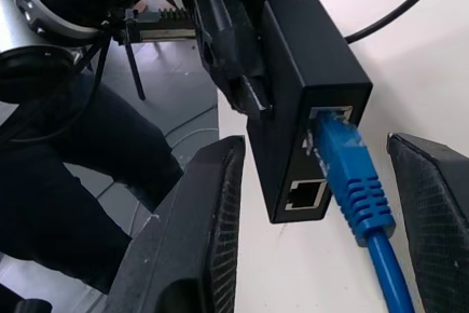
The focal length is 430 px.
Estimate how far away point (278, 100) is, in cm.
12.0
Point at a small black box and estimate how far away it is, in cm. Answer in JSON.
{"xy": [316, 72], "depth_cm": 10.8}
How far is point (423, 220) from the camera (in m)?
0.08
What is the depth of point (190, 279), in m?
0.06
